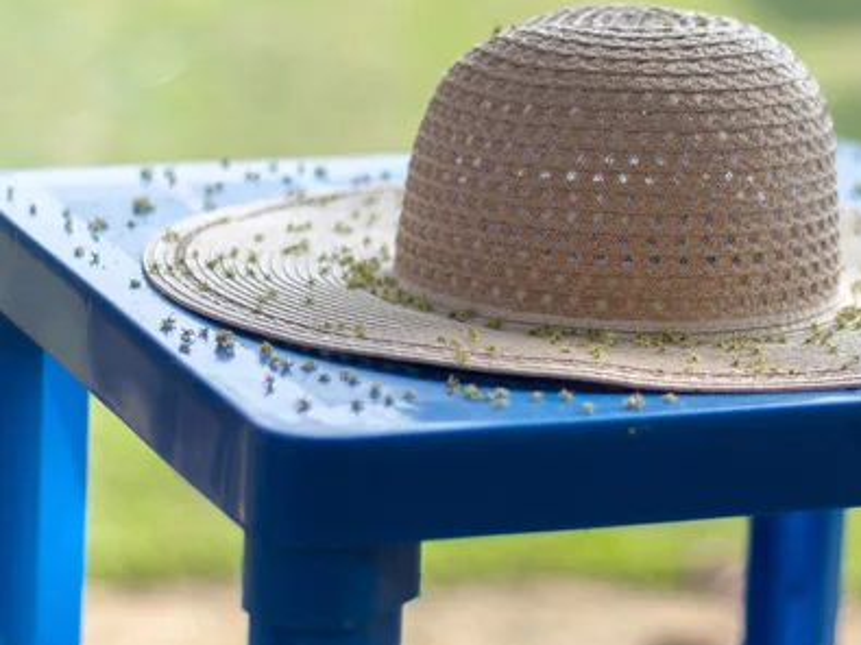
**Question:** Give me the width of the hat crown at 626,175, please. (Unit: feet)
**Answer:** ~0.6 feet

